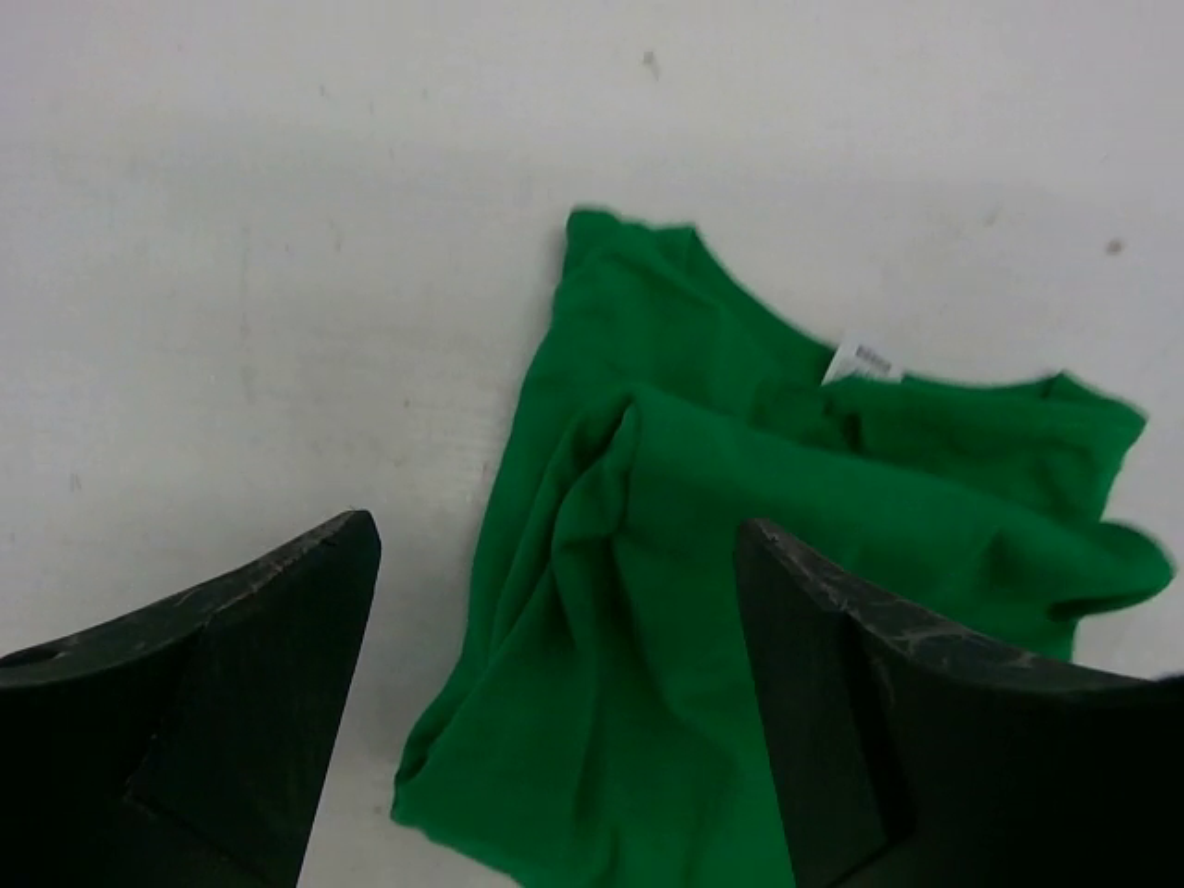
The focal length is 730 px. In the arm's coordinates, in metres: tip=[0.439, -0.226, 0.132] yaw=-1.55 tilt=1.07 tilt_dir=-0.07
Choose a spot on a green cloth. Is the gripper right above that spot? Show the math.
Green cloth: at (585, 750)
Spot straight below the gripper: (526, 546)
Gap right in the picture ≈ 0.017 m
Gap up in the picture ≈ -0.055 m
Picture right, in the arm's axes = (cos(yaw), sin(yaw)) = (cos(-1.55), sin(-1.55)) = (0.021, -1.000)
Picture up, in the arm's axes = (-sin(yaw), cos(yaw)) = (1.000, 0.021)
Move = gap right · picture right + gap up · picture up = 0.017 · (0.021, -1.000) + (-0.055) · (1.000, 0.021) = (-0.055, -0.018) m
Goal = tip + move = (0.439, -0.226) + (-0.055, -0.018) = (0.384, -0.244) m
Distance to move = √((-0.055)² + (-0.018)²) = 0.058 m
Lined up (within 0.02 m)? 0.058 ≥ 0.02, so no
